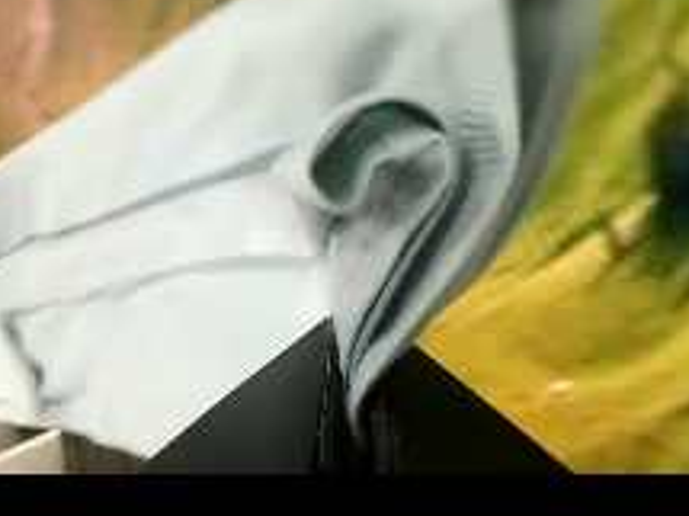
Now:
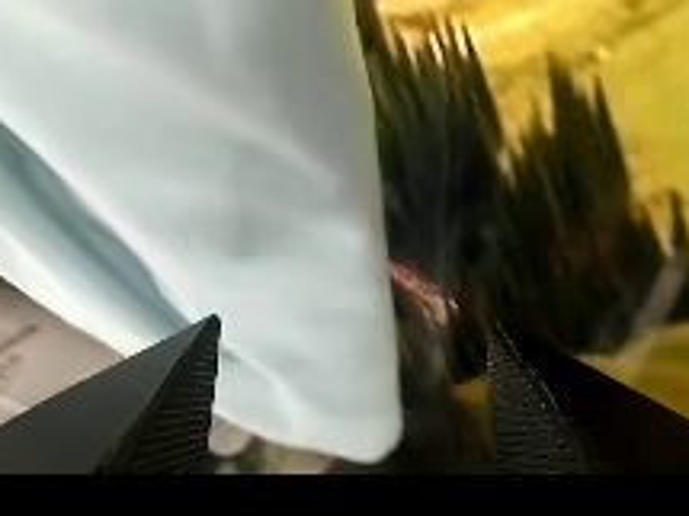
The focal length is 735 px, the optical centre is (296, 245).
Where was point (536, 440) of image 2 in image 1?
on the gripper
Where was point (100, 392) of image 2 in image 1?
on the gripper
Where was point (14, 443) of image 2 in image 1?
on the gripper
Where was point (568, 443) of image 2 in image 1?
on the gripper
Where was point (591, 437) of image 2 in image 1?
on the gripper
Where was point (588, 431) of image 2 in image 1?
on the gripper
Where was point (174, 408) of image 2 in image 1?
on the gripper
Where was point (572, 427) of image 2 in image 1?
on the gripper
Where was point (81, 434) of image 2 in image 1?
on the gripper
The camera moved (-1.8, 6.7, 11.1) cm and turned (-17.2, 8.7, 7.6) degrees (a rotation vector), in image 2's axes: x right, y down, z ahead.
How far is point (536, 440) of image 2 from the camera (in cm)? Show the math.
Match in image 1: it moves with the camera, so can't triangulate
Depth ≈ 14.9 cm
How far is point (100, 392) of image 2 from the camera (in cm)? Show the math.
Match in image 1: it moves with the camera, so can't triangulate
Depth ≈ 13.0 cm
